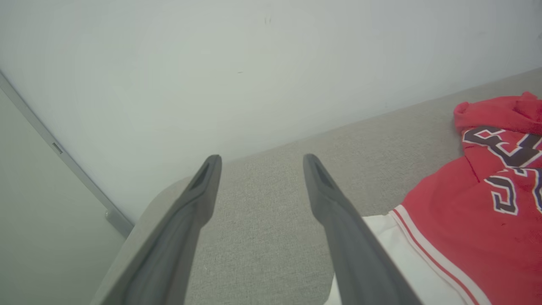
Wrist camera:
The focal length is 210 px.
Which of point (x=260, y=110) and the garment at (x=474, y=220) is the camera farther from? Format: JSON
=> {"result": "point (x=260, y=110)"}
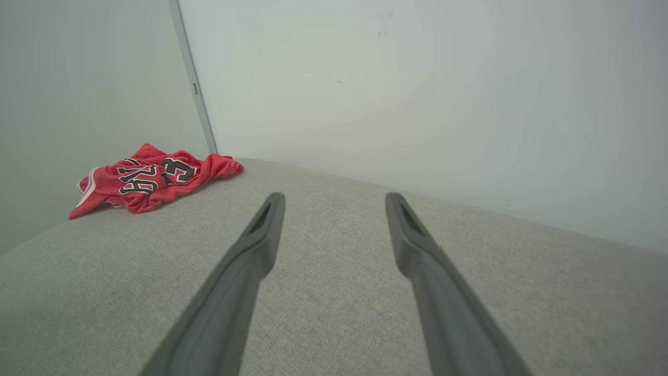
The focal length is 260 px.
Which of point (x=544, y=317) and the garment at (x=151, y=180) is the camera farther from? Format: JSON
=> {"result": "garment at (x=151, y=180)"}
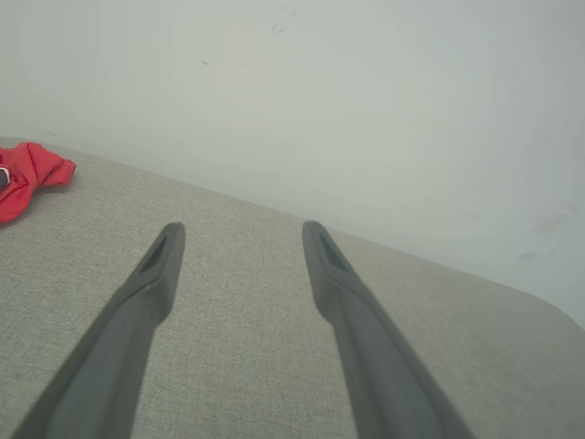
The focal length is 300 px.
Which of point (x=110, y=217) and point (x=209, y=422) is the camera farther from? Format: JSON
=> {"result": "point (x=110, y=217)"}
